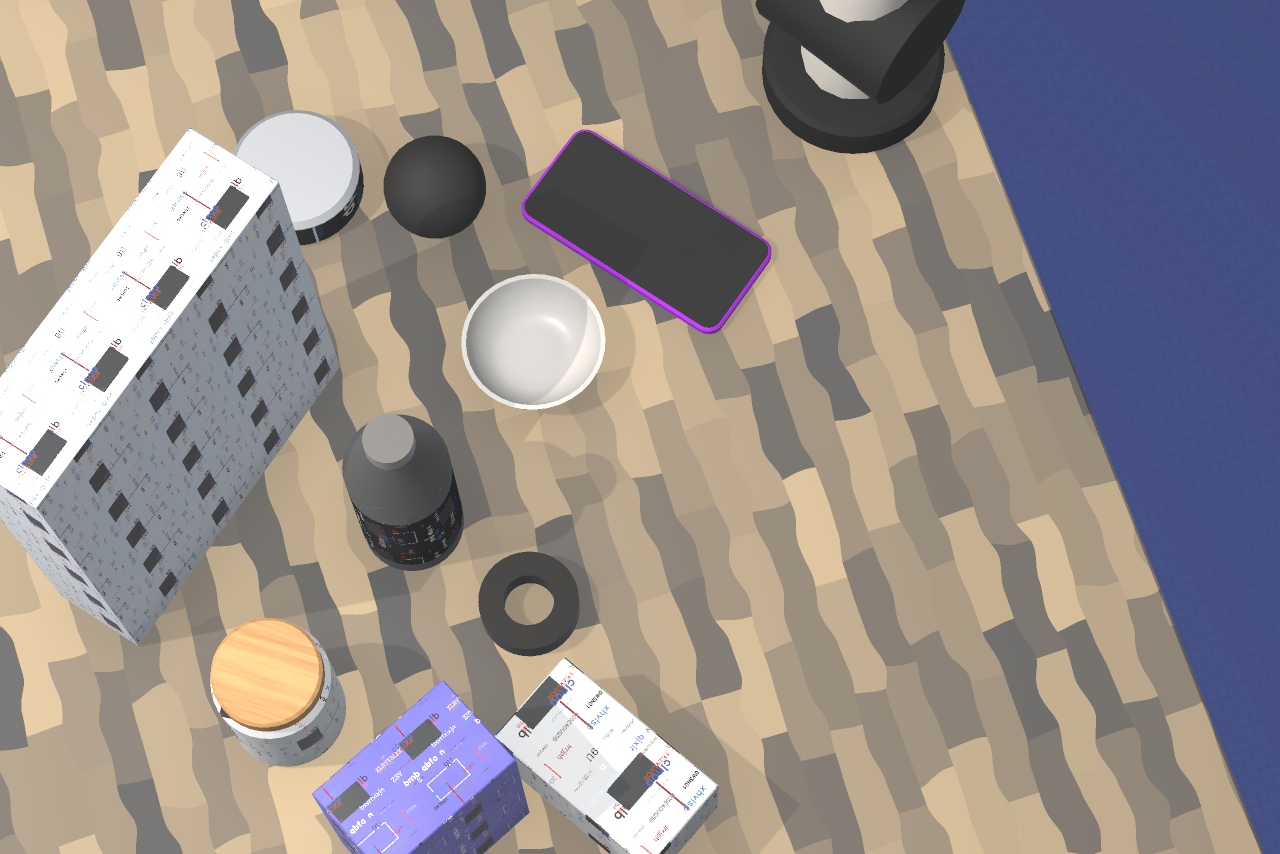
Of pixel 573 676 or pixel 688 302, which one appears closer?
pixel 573 676

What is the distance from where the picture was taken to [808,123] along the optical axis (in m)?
1.856

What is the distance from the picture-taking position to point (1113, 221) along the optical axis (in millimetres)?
2636

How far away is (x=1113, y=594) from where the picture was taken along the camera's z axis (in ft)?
5.862

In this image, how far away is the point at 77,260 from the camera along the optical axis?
6.120ft

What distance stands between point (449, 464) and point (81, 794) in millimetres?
315

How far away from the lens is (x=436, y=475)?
1.681m

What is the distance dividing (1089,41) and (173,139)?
43.42 inches

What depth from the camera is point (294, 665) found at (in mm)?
1667

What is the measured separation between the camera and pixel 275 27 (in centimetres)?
191.7

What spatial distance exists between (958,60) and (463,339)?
39.77 inches

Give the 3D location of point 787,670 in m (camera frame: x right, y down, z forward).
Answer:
(0.092, 0.152, 1.774)

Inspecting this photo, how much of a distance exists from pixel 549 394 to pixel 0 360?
35.8 cm

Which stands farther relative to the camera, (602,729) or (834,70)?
(834,70)

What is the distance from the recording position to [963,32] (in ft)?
8.852

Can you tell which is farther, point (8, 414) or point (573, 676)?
point (573, 676)

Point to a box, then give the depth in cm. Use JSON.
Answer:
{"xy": [426, 785], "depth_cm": 159.0}

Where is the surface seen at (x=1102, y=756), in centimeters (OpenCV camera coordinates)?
(28.6, 20.4, 175.4)

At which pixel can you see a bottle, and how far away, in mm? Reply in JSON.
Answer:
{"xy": [404, 491], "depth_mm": 1670}
